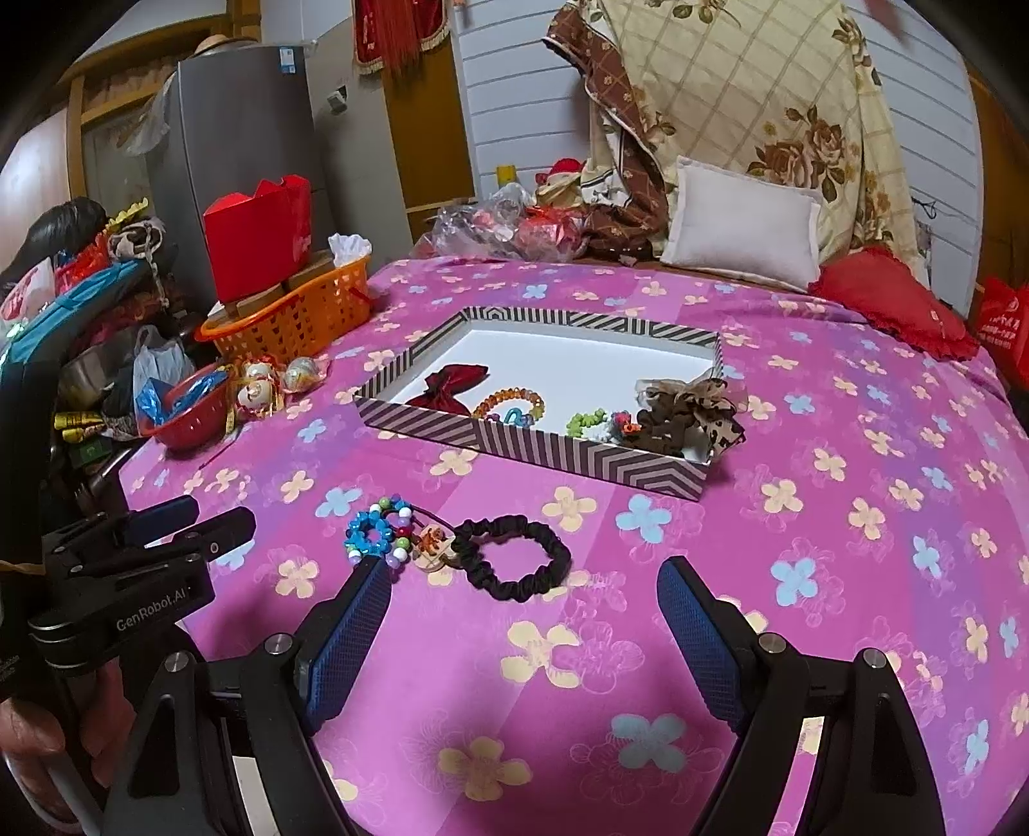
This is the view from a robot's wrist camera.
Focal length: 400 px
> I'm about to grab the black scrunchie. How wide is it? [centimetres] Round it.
7 cm
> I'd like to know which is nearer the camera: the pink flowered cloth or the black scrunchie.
the pink flowered cloth
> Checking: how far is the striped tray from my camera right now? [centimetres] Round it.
27 cm
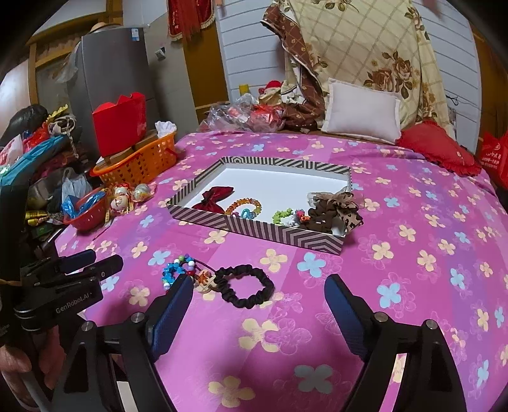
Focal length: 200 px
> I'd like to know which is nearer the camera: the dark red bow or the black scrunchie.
the black scrunchie
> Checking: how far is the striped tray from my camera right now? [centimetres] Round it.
26 cm
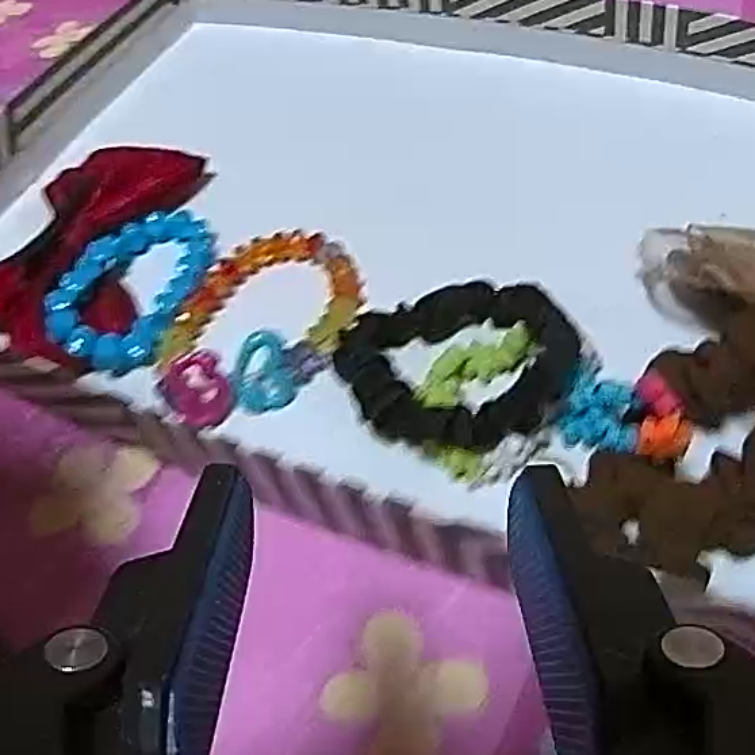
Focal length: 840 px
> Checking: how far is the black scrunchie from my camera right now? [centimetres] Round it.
24 cm
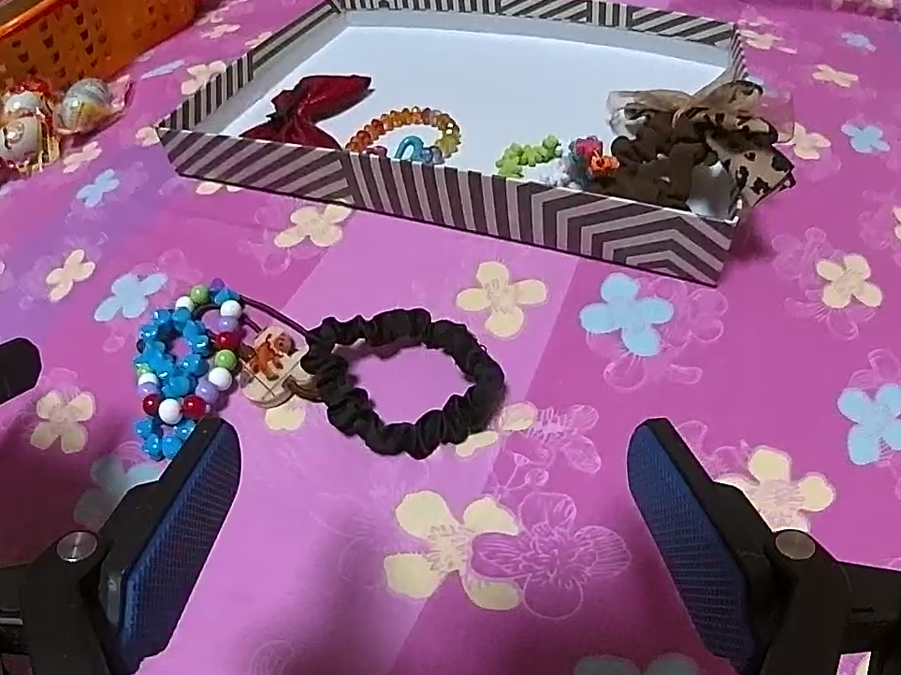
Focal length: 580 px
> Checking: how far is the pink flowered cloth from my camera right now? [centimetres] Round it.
19 cm
